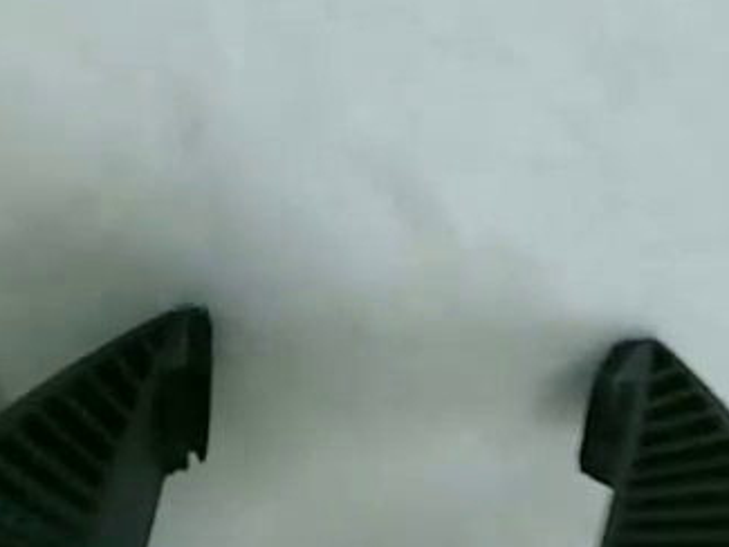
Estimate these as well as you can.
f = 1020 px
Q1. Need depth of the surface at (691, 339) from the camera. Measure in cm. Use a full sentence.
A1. The distance from the camera to the surface at (691, 339) is 15.8 cm.

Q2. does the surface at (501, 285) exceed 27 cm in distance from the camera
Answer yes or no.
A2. No.

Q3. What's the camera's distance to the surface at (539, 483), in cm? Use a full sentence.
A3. Looking through the camera, the surface at (539, 483) is about 16.9 cm away.

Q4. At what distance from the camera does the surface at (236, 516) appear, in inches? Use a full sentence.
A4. From the lens, the surface at (236, 516) is about 6.7 in away.

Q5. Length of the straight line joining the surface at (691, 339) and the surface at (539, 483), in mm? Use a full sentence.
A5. The distance from the surface at (691, 339) to the surface at (539, 483) is 33 mm.

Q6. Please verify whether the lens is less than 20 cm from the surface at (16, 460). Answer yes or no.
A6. Yes.

